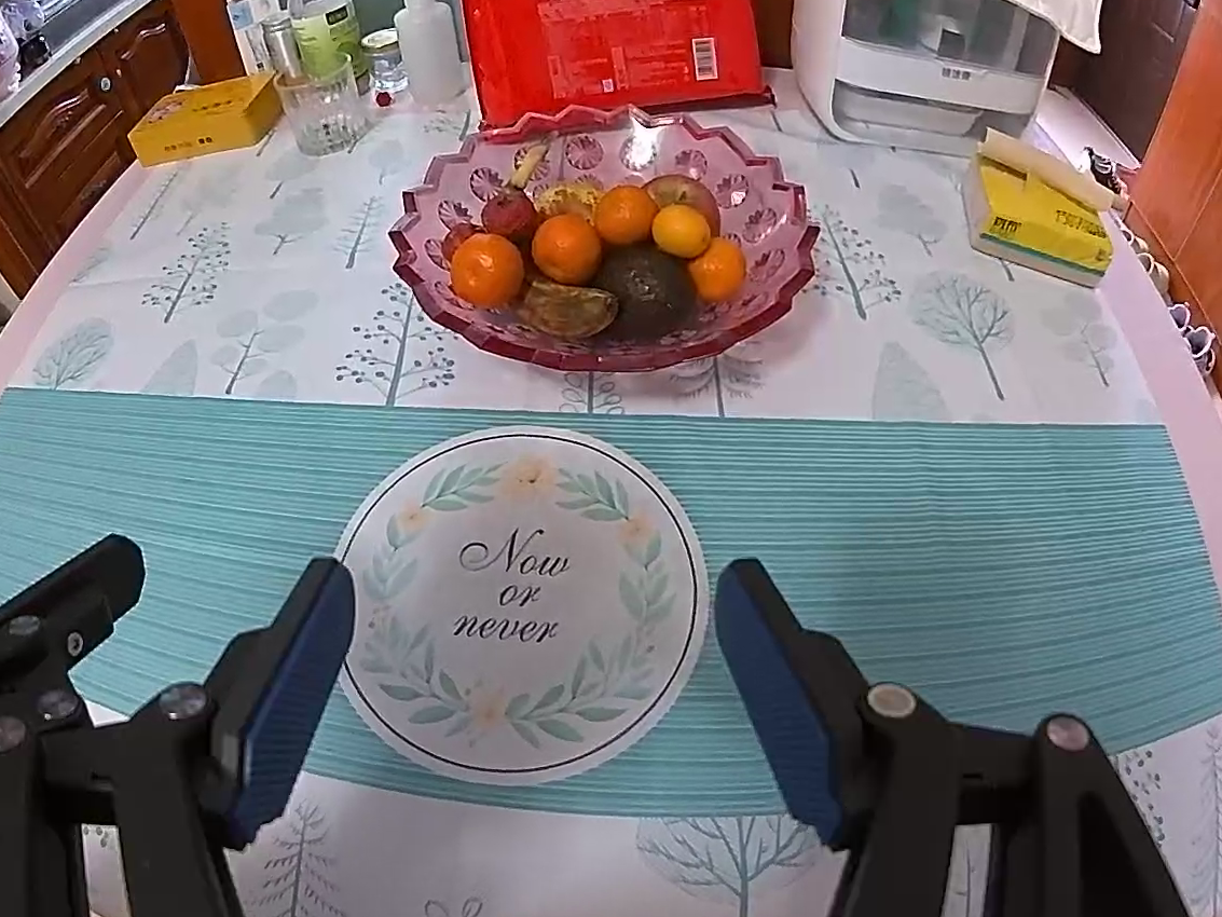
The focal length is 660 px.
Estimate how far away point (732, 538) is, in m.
0.341
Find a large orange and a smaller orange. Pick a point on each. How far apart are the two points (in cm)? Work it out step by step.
Large orange: at (486, 268), depth ≈ 38.9 cm
Smaller orange: at (564, 247), depth ≈ 39.5 cm
Difference across the image ≈ 4.9 cm
Depth difference = 39.5 − 38.9 = 0.6 cm
Straight-line distance = √(difference across the image² + depth difference²) = √(4.9² + 0.6²) = 4.9 cm
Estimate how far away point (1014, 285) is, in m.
0.434
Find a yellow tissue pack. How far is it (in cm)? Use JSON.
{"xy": [1019, 218], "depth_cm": 41.7}
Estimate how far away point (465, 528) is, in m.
0.361
